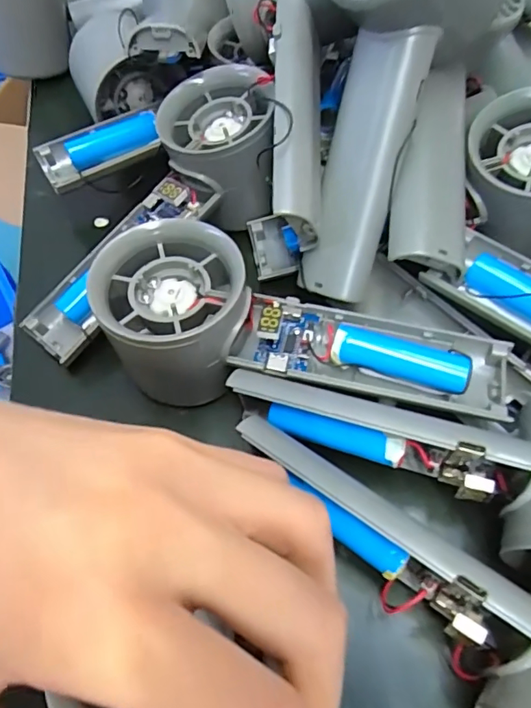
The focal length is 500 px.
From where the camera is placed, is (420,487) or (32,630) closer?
(32,630)

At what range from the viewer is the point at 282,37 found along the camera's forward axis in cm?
21.0

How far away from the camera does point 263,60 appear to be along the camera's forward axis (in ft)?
0.78

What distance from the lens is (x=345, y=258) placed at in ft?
0.70

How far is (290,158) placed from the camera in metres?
0.19

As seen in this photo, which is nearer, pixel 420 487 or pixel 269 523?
pixel 269 523

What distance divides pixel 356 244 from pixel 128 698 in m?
0.17

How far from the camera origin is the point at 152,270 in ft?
0.64

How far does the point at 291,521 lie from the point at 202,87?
0.700 feet

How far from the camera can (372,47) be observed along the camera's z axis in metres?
0.20

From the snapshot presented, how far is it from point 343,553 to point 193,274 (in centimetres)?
12.0

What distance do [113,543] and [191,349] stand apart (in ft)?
0.27

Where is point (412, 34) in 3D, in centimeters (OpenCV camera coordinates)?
(5.5, -12.0, 18.8)

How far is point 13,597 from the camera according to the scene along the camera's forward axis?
95 mm

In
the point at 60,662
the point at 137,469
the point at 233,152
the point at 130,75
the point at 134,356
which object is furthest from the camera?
the point at 130,75

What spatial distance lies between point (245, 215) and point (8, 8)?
0.738ft

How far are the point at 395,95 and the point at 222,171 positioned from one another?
0.259 ft

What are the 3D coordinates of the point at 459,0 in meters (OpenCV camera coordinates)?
(0.069, -0.126, 0.179)

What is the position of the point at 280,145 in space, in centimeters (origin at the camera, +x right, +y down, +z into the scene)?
(0.6, -8.0, 19.1)

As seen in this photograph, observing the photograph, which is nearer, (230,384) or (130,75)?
(230,384)

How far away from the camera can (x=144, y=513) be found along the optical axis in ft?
0.36

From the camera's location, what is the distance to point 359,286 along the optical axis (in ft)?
0.72

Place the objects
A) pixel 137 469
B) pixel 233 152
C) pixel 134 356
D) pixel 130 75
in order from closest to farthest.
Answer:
pixel 137 469 < pixel 134 356 < pixel 233 152 < pixel 130 75
